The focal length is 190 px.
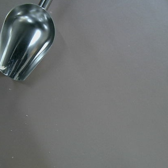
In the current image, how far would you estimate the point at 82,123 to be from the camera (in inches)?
15.37

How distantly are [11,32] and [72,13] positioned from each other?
0.420 feet

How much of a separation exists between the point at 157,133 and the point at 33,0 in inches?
14.74

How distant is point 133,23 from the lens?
395 millimetres

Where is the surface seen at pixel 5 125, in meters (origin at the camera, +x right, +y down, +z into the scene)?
(-0.156, 0.082, 0.379)

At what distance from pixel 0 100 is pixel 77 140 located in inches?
6.85

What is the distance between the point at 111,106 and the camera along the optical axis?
1.292 feet

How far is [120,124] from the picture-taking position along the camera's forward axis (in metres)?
0.40

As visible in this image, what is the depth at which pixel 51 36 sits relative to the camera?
34.9 centimetres

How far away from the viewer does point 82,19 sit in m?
0.39

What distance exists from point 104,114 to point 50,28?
20.2 cm

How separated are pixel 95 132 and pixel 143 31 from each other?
23.0cm

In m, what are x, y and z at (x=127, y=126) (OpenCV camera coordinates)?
(0.089, 0.087, 0.397)

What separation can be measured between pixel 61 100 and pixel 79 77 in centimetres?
6.0

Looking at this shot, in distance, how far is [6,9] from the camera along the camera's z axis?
1.232 ft

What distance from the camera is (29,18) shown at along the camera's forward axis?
34.6 centimetres

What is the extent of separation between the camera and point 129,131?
0.40 meters

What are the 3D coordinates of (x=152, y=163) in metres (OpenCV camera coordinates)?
(0.140, 0.164, 0.402)
